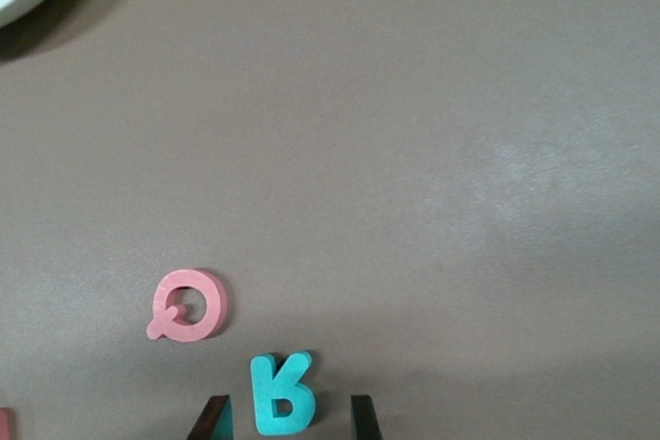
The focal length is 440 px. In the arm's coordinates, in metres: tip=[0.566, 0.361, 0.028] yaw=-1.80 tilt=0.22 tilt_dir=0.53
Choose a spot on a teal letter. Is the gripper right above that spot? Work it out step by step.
Teal letter: pixel (273, 387)
Where the gripper would land: (301, 398)
Error right in the picture ≈ -0.012 m
Error up in the picture ≈ 0.004 m
Picture right, in the arm's axes = (cos(yaw), sin(yaw)) = (cos(-1.80), sin(-1.80)) = (-0.227, -0.974)
Picture up, in the arm's axes = (-sin(yaw), cos(yaw)) = (0.974, -0.227)
Move = error right × picture right + error up × picture up = -0.012 × (-0.227, -0.974) + 0.004 × (0.974, -0.227) = (0.007, 0.011) m
New position = tip + move = (0.566, 0.361) + (0.007, 0.011) = (0.573, 0.372) m
Distance to move = √(0.007² + 0.011²) = 0.013 m
Lined up (within 0.02 m)? 0.013 < 0.02, so yes
